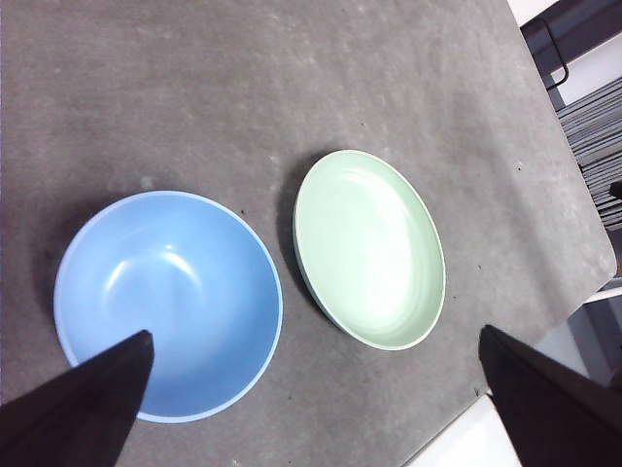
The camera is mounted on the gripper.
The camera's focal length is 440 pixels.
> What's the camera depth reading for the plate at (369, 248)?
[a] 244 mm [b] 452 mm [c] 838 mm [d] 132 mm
b
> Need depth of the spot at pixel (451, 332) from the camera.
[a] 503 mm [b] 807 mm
a
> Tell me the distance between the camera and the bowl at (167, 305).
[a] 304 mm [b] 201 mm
a
